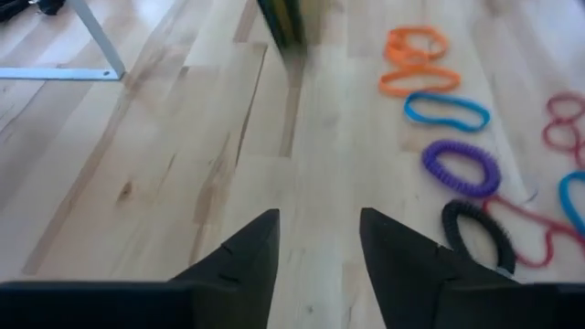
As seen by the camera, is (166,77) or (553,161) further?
(166,77)

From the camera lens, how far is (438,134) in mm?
250

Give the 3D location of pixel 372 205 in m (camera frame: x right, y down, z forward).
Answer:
(0.057, 0.028, 0.217)

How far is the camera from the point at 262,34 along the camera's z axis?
1.131ft

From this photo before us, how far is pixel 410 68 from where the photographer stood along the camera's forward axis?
29.6 cm

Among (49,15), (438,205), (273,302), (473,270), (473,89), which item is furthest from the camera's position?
(49,15)

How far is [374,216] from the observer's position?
0.098m

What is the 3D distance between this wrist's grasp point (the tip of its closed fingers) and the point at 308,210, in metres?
0.108

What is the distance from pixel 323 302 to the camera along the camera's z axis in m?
0.181

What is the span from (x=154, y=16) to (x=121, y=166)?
0.239 meters

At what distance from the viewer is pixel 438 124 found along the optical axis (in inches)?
10.09

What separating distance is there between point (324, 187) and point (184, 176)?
0.369ft

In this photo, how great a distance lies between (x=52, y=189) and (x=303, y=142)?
0.208 meters

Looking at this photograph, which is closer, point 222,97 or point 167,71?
point 222,97

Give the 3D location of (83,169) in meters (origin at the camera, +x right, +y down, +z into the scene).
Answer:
(-0.179, 0.002, 0.248)

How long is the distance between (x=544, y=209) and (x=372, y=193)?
4.73 inches

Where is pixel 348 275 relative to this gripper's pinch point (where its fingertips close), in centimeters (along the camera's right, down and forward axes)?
(2.4, 5.0, 8.0)

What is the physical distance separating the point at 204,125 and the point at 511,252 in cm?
25.3

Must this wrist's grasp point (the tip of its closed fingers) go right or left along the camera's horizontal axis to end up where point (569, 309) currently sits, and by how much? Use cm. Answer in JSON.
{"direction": "right", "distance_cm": 2.3}

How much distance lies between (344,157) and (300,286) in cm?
10.6

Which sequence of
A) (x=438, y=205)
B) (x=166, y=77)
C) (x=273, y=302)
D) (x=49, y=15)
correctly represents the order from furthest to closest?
(x=49, y=15), (x=166, y=77), (x=438, y=205), (x=273, y=302)

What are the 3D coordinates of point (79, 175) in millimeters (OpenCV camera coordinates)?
(-179, 7, 244)

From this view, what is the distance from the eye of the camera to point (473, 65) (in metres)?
0.298

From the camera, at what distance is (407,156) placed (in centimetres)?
23.9

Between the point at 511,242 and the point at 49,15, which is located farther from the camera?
the point at 49,15

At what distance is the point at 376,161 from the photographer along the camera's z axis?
238 millimetres

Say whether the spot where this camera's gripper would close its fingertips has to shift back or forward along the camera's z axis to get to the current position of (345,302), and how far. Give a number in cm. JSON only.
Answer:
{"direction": "forward", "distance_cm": 7.1}
